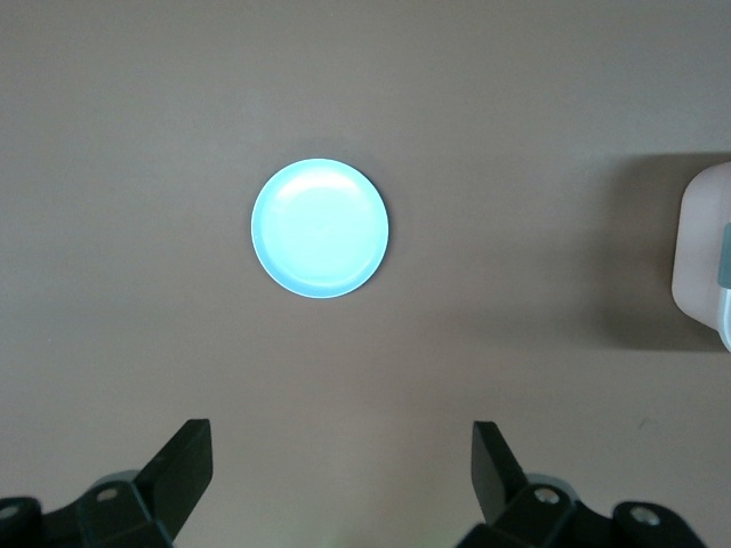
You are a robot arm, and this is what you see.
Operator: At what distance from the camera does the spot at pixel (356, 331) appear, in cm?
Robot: Approximately 63.0 cm
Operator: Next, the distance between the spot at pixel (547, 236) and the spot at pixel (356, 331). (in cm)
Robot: Approximately 28.9 cm
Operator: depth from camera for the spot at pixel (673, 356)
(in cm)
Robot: Approximately 59.7 cm
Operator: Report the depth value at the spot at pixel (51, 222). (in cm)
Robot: Approximately 64.3 cm
